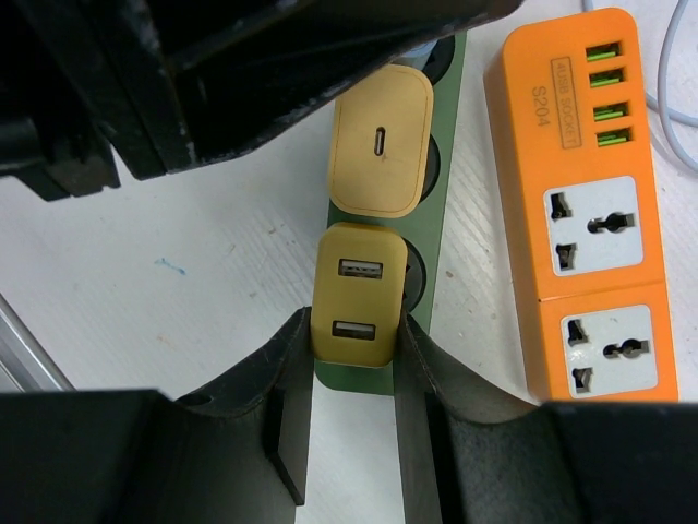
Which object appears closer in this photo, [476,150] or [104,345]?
[476,150]

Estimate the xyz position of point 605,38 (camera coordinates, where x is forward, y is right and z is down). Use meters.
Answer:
(0.153, 0.090, -0.083)

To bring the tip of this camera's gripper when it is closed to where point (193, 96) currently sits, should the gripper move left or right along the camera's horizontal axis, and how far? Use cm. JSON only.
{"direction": "left", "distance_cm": 2.6}

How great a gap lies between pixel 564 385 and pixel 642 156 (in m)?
0.091

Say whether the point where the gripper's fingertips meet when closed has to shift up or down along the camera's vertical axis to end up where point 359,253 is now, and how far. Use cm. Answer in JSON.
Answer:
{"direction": "up", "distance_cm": 2.2}

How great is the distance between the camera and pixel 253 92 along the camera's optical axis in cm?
7.5

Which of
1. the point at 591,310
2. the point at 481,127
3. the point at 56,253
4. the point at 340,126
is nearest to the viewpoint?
the point at 340,126

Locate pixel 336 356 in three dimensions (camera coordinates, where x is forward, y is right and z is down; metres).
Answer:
(0.130, -0.006, 0.026)

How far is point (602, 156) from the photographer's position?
0.158m

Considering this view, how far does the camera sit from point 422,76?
0.120m

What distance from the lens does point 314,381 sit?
8.8cm

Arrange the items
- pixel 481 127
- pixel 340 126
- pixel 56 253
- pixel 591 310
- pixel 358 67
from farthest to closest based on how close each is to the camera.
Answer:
pixel 56 253, pixel 481 127, pixel 591 310, pixel 340 126, pixel 358 67

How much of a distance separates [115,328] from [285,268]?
0.303ft

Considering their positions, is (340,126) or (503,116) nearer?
(340,126)

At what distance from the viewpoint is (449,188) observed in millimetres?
192

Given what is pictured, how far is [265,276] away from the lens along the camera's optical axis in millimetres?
204

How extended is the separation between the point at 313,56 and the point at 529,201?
0.112 meters

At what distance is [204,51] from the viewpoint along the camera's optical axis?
2.12 inches

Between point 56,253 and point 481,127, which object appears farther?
point 56,253

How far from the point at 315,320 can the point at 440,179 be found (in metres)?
0.072

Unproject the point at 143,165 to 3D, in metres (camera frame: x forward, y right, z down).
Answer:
(0.064, -0.032, -0.015)

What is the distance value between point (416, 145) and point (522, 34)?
0.074m

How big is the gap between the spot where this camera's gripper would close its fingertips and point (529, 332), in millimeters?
82

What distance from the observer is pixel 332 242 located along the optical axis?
12.9 cm

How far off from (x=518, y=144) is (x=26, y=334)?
0.813 feet

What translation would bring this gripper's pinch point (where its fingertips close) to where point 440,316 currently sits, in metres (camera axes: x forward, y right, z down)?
(0.050, 0.039, 0.004)

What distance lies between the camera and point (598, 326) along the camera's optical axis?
0.164 metres
